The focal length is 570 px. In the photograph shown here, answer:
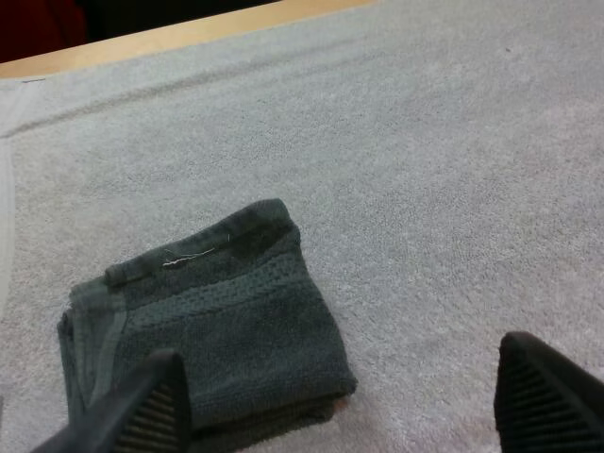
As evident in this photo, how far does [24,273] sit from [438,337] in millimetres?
278

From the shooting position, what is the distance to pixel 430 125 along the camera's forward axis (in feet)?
1.48

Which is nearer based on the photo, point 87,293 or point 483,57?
point 87,293

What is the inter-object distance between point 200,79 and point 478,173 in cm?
25.5

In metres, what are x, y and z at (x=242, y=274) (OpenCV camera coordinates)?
(-0.044, 0.023, 0.355)

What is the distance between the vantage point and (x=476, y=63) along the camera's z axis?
48.1 cm

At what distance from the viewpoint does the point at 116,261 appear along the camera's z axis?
0.39m

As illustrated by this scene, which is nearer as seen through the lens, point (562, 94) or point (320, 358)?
point (320, 358)

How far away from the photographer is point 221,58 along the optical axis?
1.718 ft

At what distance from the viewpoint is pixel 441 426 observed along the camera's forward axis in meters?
0.30

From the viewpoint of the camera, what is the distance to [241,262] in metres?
0.36

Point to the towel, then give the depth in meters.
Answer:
(213,329), 0.328 meters

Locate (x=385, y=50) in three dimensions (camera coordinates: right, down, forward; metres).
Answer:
(0.062, -0.163, 0.505)

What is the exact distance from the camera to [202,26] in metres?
0.56

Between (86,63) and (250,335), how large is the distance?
357 mm

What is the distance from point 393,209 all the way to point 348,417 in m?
0.15

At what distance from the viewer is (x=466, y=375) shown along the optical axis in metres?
0.32
